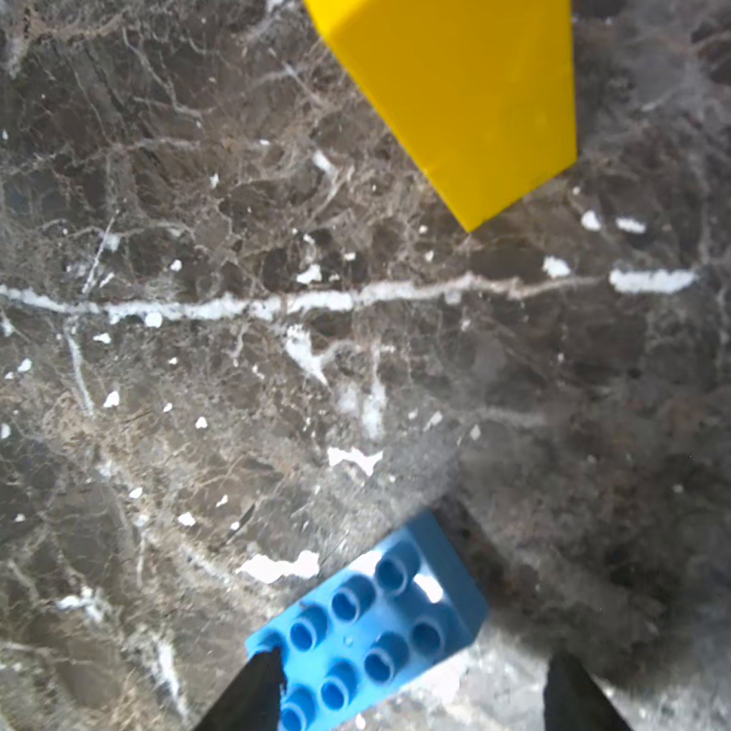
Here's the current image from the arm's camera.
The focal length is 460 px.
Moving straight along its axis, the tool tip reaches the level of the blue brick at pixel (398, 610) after 2.1 cm.
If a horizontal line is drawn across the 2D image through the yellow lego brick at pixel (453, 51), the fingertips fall below it.
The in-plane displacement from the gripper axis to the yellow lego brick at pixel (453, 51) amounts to 0.6 cm to the right and 10.0 cm up.
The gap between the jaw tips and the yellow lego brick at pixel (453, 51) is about 10.2 cm.
